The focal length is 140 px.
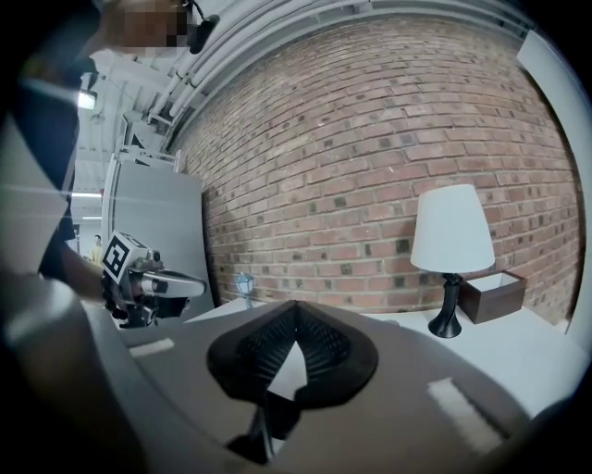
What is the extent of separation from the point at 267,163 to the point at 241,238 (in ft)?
1.309

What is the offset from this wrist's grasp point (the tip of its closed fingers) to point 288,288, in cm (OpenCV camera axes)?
(-4.3, 19.3, 47.5)

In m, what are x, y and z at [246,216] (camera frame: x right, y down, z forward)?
(-0.269, -0.080, 0.681)

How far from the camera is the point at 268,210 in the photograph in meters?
0.616

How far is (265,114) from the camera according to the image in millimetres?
624

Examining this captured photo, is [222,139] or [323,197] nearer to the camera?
[323,197]

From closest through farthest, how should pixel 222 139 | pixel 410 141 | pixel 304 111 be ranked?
pixel 410 141
pixel 304 111
pixel 222 139

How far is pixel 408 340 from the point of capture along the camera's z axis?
4.1 cm

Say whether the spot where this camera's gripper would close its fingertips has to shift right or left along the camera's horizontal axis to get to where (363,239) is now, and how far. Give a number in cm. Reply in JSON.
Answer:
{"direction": "right", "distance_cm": 22.0}

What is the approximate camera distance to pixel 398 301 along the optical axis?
38.8cm

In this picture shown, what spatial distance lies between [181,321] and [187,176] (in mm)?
845

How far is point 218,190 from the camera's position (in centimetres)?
79.7

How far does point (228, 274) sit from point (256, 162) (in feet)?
2.154

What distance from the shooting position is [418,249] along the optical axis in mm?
274

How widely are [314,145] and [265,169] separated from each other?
250mm

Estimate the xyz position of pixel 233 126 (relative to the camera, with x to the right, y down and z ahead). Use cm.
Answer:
(-43.6, -69.8, 74.4)

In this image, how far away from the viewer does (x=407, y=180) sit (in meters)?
0.372

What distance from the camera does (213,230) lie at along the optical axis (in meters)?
0.829

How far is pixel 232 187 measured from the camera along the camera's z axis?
732mm

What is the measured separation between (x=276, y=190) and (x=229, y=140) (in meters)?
0.561

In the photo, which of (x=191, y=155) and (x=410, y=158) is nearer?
(x=410, y=158)

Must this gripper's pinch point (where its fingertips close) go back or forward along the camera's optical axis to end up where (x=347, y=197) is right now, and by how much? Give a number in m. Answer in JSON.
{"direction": "forward", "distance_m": 0.359}

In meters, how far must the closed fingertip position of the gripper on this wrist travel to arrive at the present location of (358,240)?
0.403

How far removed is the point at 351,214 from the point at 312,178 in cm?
20.6

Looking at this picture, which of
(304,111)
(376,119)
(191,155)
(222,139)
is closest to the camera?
(376,119)

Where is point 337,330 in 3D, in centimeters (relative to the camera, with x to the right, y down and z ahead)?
(2.0, 5.3, 6.5)
